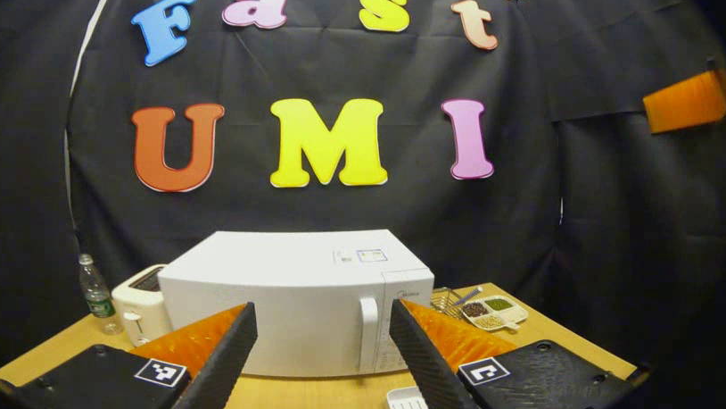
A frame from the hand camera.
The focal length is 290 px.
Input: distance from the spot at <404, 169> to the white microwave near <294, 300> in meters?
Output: 0.598 meters
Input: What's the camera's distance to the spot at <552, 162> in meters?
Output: 0.859 meters
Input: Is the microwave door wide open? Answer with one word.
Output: No
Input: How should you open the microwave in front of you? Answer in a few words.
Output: Pull its vertical handle gently.
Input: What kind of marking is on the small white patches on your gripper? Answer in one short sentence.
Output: Each patch has a black-and-white square marker pattern.
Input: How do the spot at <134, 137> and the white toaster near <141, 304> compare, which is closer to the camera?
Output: The white toaster near <141, 304>
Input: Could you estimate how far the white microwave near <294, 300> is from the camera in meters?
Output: 0.351 meters
